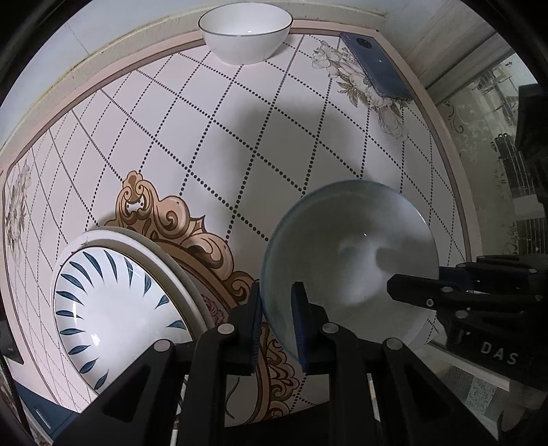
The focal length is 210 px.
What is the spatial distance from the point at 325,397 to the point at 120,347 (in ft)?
0.77

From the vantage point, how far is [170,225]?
0.18 metres

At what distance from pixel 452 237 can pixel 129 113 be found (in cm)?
45.7

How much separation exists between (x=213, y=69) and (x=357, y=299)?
0.30m

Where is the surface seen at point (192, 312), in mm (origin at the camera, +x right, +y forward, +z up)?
(-61, 139, -58)

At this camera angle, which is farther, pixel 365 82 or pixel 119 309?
pixel 365 82

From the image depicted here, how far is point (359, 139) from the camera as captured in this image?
8.17 inches

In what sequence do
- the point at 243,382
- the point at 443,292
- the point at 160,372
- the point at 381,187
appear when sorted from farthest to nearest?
the point at 243,382
the point at 381,187
the point at 443,292
the point at 160,372

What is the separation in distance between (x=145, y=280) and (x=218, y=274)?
6.6 centimetres

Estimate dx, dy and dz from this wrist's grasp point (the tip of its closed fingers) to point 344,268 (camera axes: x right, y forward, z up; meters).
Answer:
(0.055, 0.030, 0.007)

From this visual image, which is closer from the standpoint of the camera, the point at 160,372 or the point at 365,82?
the point at 160,372

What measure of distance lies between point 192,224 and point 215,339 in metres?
0.14

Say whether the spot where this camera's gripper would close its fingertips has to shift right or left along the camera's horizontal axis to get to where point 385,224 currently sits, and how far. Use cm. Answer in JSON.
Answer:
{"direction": "right", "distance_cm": 7.6}

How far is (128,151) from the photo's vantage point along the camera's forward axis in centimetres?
17.8

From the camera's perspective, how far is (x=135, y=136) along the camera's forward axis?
180 millimetres

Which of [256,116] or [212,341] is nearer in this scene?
[212,341]

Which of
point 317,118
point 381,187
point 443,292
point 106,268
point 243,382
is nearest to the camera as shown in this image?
point 443,292

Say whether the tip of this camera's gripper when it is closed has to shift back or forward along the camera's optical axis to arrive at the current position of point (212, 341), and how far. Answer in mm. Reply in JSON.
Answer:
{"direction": "back", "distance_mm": 63}

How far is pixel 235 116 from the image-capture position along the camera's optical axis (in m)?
0.19

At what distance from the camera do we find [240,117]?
194mm

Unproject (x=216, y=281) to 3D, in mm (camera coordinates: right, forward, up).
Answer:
(-53, 182, -44)

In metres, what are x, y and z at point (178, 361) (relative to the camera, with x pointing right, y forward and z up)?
(-0.036, 0.061, -0.047)

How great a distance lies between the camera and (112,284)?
147mm

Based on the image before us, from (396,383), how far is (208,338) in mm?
67

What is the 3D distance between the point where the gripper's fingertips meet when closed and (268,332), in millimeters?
80

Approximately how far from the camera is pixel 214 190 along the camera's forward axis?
18.7 cm

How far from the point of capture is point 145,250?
13.8cm
